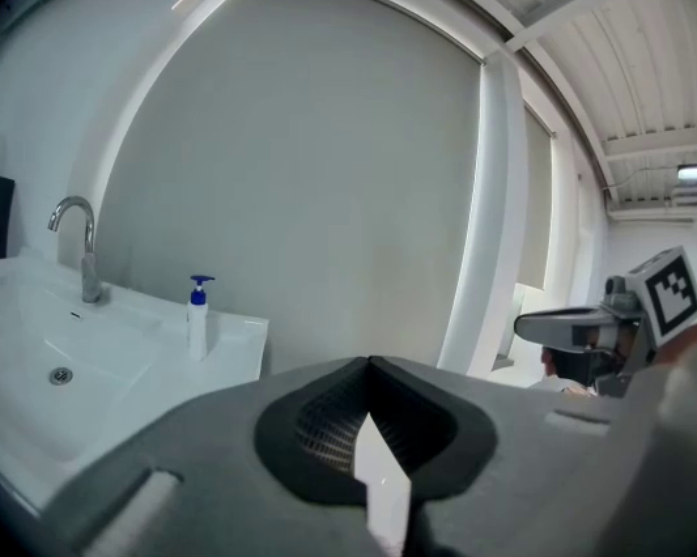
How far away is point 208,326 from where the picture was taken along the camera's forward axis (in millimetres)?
440

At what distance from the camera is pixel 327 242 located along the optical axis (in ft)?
2.159

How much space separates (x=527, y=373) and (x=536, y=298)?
614 mm

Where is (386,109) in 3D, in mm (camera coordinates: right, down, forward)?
(140, -687, 629)

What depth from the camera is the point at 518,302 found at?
1.327 metres

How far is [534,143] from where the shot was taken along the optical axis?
90.7 cm

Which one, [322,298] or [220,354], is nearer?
[220,354]

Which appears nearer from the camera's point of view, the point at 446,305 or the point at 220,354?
the point at 220,354

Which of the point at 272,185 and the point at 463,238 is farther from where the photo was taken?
the point at 463,238

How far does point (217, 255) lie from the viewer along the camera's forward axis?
569 mm

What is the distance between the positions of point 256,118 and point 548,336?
0.871 meters

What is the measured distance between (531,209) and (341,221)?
1.316 metres

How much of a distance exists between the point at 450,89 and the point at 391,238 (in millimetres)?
913

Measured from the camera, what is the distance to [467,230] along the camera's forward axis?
2.743ft

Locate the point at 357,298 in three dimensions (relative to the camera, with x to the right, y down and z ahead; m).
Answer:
(0.033, 0.074, 0.720)

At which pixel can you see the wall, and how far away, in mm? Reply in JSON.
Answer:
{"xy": [318, 166], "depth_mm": 607}

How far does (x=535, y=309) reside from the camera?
1.189m

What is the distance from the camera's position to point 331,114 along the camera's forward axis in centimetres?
58.2
